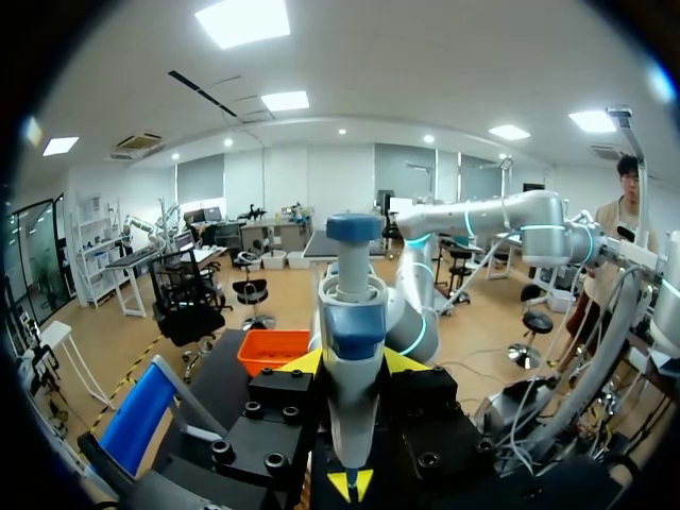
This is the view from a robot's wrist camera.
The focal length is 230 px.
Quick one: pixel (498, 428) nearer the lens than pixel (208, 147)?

Yes.

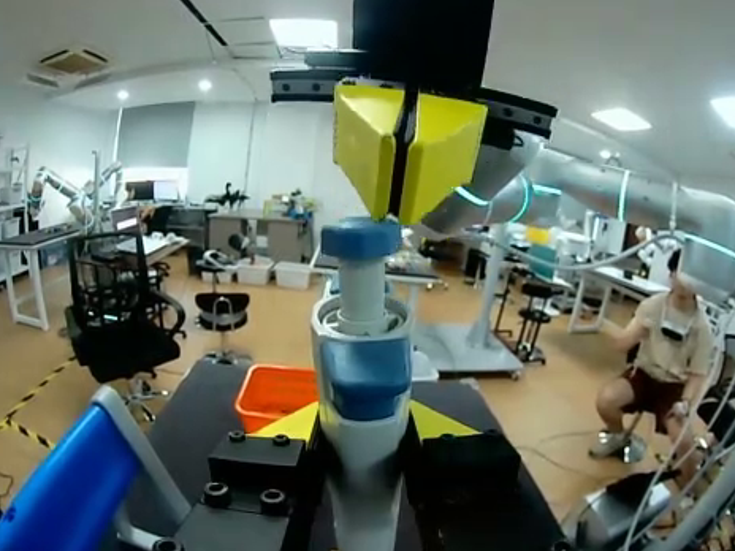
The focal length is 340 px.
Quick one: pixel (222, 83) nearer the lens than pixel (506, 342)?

No.

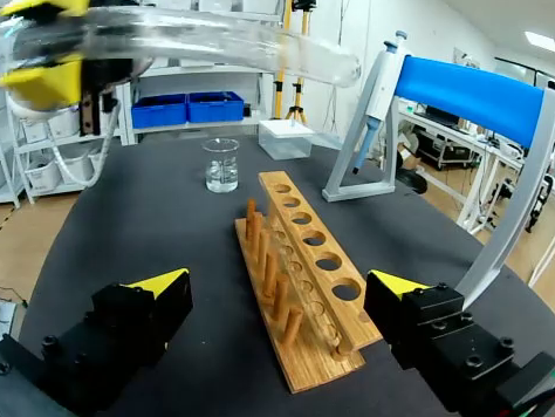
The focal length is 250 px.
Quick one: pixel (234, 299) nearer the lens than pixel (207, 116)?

Yes.

